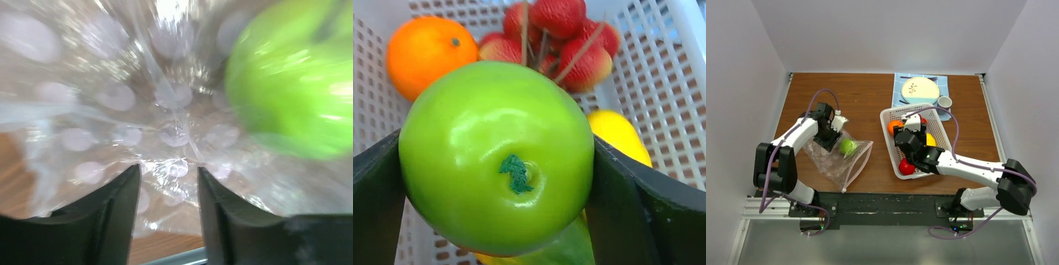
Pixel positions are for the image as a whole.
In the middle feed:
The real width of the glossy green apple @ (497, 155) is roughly 69 millimeters.
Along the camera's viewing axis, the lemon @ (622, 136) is 237 millimeters out.
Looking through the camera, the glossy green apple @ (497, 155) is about 98 millimeters away.
